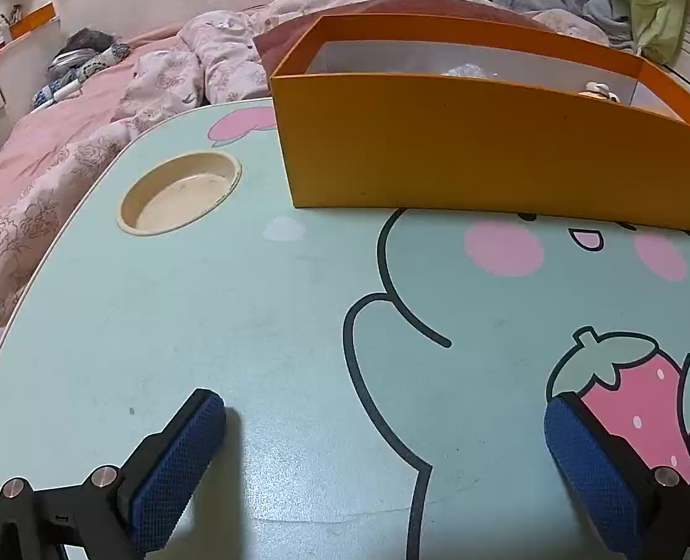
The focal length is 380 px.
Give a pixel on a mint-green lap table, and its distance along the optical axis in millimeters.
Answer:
(263, 336), 134 millimeters

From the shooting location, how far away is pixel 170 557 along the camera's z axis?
83 mm

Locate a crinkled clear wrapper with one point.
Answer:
(467, 71)

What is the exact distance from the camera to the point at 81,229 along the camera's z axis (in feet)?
0.629

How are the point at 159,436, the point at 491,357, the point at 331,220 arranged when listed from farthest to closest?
the point at 331,220 → the point at 491,357 → the point at 159,436

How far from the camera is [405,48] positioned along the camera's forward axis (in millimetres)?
217

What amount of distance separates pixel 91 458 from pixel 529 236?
8.00 inches

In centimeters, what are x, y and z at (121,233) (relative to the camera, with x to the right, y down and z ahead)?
(-12.4, -2.6, 18.3)

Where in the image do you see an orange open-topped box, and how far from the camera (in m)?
[498,163], 0.146 m

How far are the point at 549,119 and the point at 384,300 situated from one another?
0.098 metres

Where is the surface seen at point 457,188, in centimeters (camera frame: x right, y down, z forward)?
(5.0, -4.1, 16.0)

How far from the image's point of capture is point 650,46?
1.786ft

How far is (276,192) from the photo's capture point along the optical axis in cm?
18.9

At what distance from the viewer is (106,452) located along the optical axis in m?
0.106

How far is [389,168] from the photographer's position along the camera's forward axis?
15.7cm

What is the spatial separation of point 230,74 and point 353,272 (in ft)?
1.590

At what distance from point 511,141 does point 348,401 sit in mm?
118

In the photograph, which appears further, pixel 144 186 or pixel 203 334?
pixel 144 186

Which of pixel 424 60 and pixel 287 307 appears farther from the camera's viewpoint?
pixel 424 60

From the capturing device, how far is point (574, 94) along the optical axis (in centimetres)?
11.4
